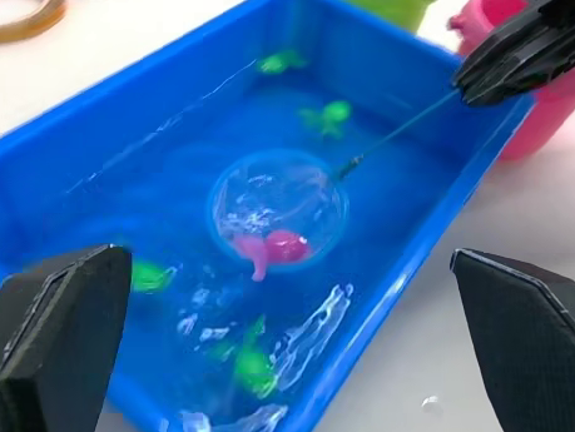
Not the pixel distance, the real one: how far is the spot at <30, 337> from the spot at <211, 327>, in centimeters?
around 19.1 cm
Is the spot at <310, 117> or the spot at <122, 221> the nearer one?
the spot at <122, 221>
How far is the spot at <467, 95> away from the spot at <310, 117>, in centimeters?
around 13.9 cm
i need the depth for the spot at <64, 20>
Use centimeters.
around 43.8 cm
